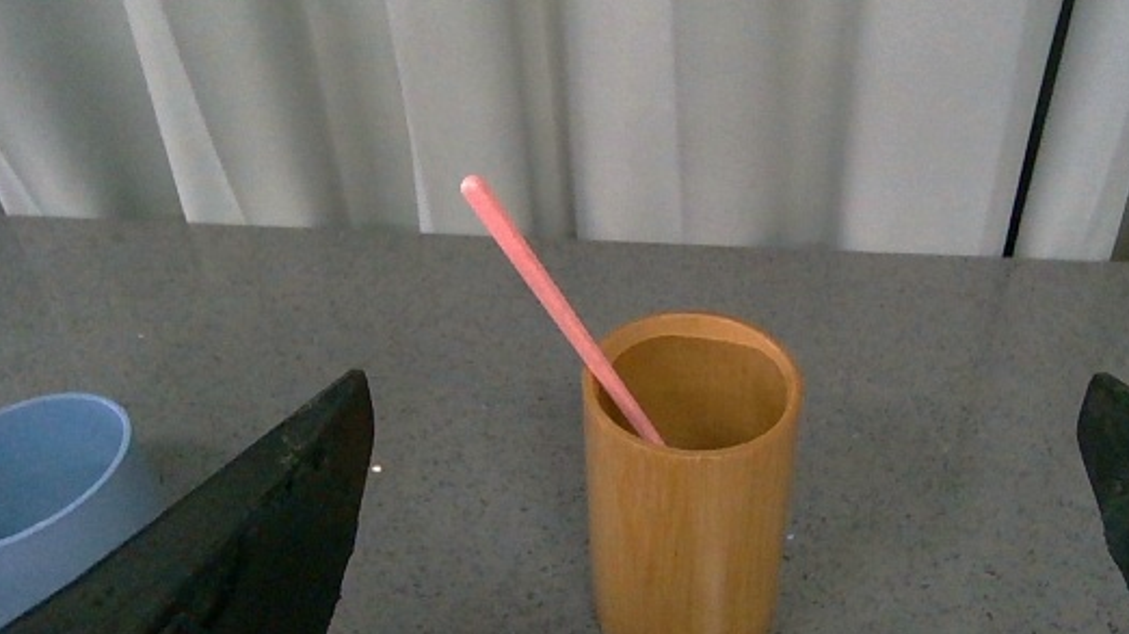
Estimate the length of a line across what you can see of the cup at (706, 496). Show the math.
Actual size ~ 7.5 cm
Endpoints: (589, 496), (788, 496)
Size in pixels = 788 - 589 = 199 px
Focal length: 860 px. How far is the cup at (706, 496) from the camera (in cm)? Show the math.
Distance = focal length * actual size / size in pixels = 860 * 7.5 / 199 = 32.4 cm
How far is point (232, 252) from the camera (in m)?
0.652
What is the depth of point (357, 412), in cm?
9.5
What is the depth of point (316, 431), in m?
0.085
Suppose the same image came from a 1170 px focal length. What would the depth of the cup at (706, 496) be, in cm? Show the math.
Distance = focal length * actual size / size in pixels = 1170 * 7.5 / 199 = 44.1 cm
